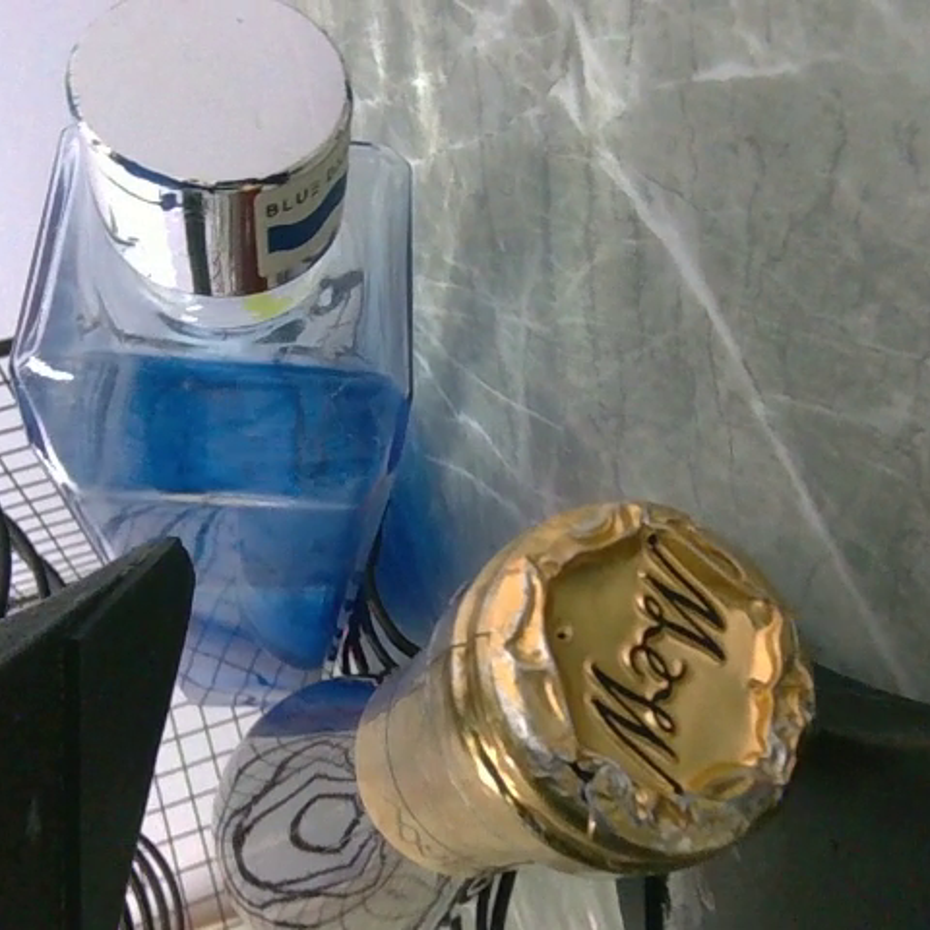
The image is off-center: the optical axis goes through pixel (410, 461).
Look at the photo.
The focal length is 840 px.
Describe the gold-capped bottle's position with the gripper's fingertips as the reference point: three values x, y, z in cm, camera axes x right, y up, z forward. 1.8, -0.2, -8.7
